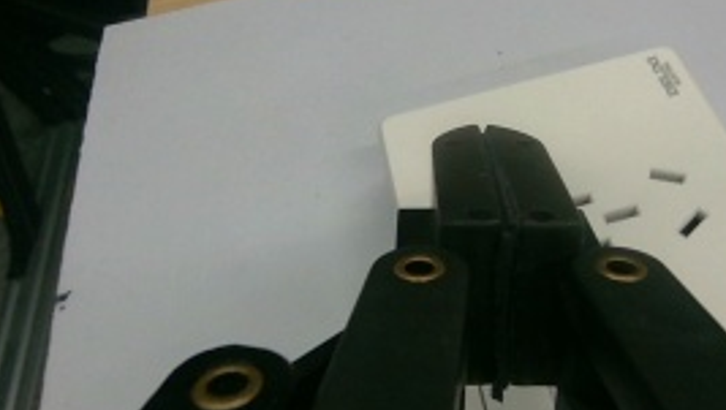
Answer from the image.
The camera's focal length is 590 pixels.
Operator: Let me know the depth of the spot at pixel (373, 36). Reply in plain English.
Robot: Roughly 8.8 inches.
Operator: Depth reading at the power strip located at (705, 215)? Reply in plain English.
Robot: It's about 5.1 inches away.
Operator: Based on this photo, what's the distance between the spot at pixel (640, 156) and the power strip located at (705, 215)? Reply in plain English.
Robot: approx 0.9 inches
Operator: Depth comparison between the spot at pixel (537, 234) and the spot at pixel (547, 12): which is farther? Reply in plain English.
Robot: The spot at pixel (547, 12) lies farther out.
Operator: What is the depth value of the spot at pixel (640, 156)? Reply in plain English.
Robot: I'd say 5.6 inches.
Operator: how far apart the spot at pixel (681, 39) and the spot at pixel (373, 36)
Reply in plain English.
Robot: 4.3 inches or so.
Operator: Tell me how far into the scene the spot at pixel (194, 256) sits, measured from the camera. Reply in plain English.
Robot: That's 7.4 inches.
